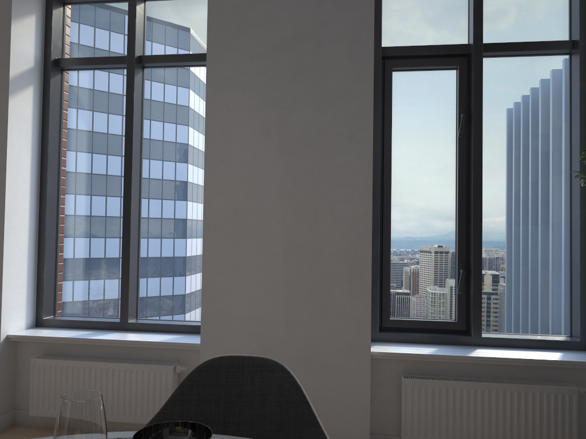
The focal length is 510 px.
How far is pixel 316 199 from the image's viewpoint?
295cm

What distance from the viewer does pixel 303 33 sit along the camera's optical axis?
2988mm

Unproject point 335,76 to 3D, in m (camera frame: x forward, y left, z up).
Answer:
(2.95, -0.24, 0.83)

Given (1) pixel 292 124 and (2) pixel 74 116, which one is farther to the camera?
(2) pixel 74 116

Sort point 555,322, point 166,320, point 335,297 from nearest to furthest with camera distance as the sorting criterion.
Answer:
point 335,297 → point 555,322 → point 166,320

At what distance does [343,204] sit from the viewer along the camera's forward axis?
2.92 meters

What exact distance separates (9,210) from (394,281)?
8.29ft

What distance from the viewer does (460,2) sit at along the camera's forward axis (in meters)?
3.33

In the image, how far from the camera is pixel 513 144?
10.7 feet

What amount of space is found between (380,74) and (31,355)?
2.91m

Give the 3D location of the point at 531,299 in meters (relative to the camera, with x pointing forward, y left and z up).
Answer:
(3.20, -1.50, -0.50)

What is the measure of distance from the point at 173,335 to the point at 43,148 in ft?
5.28

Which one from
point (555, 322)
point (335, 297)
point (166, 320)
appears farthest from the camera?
point (166, 320)

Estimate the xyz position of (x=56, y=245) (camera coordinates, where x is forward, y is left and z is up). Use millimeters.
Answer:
(3660, 1707, -188)

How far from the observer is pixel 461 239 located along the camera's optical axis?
10.6 ft

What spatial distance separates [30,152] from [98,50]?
0.88 meters

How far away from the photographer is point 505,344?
310 cm

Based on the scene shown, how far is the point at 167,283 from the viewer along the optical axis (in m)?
3.54

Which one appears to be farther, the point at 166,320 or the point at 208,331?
the point at 166,320

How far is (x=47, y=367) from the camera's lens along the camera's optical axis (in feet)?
10.5

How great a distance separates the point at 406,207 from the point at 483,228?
19.9 inches

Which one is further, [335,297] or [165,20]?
[165,20]

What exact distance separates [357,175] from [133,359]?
1.83m
